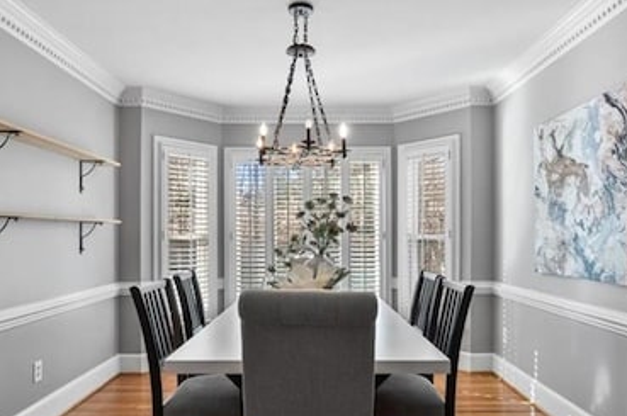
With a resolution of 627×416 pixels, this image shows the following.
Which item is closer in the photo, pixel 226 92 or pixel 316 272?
pixel 316 272

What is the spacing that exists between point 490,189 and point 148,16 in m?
3.24

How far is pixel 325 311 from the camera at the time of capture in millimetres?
1852

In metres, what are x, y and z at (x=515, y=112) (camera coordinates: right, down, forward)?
(1.60, -0.75, 4.79)

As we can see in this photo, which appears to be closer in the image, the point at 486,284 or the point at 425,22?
the point at 425,22

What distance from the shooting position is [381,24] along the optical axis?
148 inches

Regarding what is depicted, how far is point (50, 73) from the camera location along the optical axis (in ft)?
13.2

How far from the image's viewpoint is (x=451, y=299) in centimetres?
307

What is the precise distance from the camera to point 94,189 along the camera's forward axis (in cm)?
479

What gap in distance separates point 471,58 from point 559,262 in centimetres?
166

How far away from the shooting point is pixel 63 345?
414 cm

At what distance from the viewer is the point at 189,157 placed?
5777 mm

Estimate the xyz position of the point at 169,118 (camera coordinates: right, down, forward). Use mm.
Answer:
(-1342, -833, 5616)

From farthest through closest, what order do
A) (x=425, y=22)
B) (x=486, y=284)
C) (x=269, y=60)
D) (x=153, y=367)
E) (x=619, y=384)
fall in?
(x=486, y=284) → (x=269, y=60) → (x=425, y=22) → (x=619, y=384) → (x=153, y=367)

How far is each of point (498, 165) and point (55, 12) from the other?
363cm

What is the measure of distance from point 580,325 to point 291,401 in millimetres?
2351

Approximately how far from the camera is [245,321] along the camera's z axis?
6.17 feet

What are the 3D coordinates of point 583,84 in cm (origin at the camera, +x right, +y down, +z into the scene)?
(160, -73, 359)

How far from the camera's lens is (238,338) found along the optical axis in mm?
2571

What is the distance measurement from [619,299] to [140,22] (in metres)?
3.17

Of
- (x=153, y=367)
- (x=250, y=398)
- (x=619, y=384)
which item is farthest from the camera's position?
(x=619, y=384)

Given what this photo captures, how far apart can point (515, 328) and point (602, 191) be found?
1814mm
